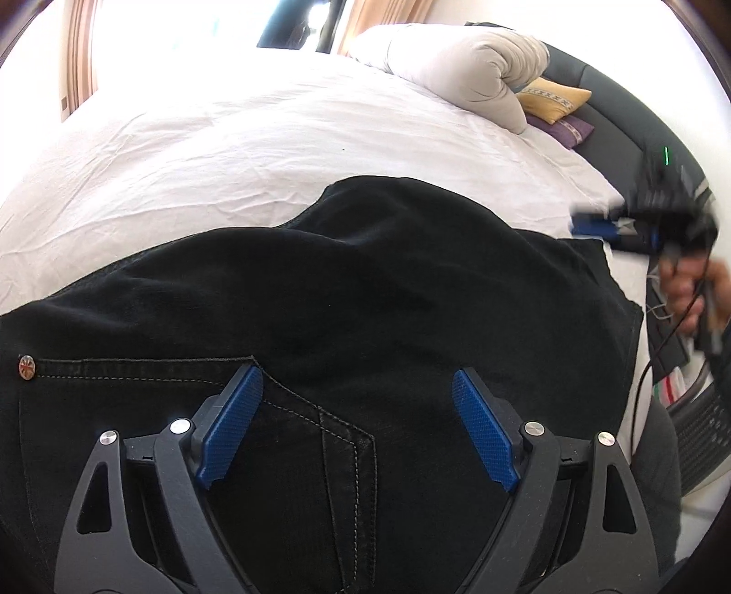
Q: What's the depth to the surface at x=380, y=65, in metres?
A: Around 1.058 metres.
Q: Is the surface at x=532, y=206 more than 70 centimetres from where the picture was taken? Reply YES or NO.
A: NO
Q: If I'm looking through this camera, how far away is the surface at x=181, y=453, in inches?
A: Roughly 2.4 inches from the viewpoint.
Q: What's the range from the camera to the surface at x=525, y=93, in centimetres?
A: Approximately 103.8 centimetres.
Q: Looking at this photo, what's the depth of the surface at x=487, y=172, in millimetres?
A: The surface at x=487, y=172 sits about 463 millimetres away.
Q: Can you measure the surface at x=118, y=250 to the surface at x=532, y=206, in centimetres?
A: Close to 61.8 centimetres.
